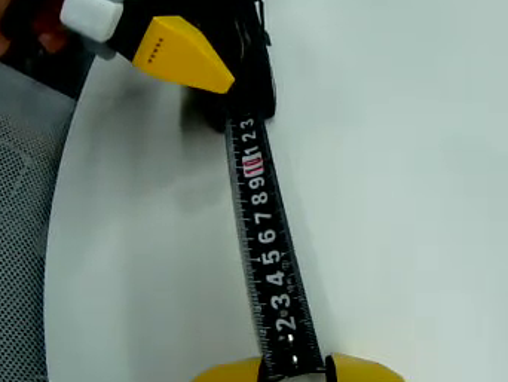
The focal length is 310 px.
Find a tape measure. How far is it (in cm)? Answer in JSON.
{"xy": [287, 339], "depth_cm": 11.2}
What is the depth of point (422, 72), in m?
0.189
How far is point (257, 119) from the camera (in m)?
0.173
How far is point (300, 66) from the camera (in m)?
0.206
